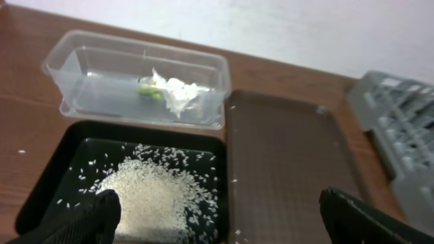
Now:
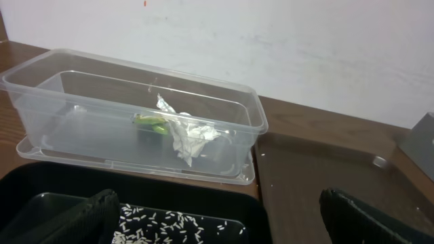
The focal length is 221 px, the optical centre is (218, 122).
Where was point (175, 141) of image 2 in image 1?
[167, 102]
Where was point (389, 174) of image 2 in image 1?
[326, 119]
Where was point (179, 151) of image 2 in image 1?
[170, 108]
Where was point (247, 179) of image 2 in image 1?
[219, 125]
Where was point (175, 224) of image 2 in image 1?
[170, 155]
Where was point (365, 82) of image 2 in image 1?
[327, 41]
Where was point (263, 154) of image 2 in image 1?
[233, 107]
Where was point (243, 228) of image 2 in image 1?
[213, 157]
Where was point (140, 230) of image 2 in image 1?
[150, 158]
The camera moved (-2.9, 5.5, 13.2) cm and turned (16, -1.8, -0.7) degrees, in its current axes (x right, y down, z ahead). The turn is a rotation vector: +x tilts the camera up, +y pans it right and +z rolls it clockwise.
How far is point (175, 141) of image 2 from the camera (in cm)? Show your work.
In image 1: (167, 102)
Lens distortion: small
Without the rotation = (167, 102) rotated by (-16, 1.8, 0.7) degrees = (174, 164)
Parallax in y = 164 - 141 = 23 px
Pixels from centre = 164 - 122 = 42 px
Depth = (focal length * move down - pixels from centre * move ahead) / parallax = (221 * 5.5 - 42 * 13.2) / 23 = (1215.5 - 554.4) / 23 = 661.1 / 23 = 28.7 cm
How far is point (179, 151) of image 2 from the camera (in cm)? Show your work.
In image 1: (170, 108)
Lens distortion: small
Without the rotation = (170, 108) rotated by (-16, 1.8, 0.7) degrees = (176, 170)
Parallax in y = 170 - 151 = 19 px
Pixels from centre = 170 - 122 = 48 px
Depth = (focal length * move down - pixels from centre * move ahead) / parallax = (221 * 5.5 - 48 * 13.2) / 19 = (1215.5 - 633.6) / 19 = 581.9 / 19 = 30.6 cm
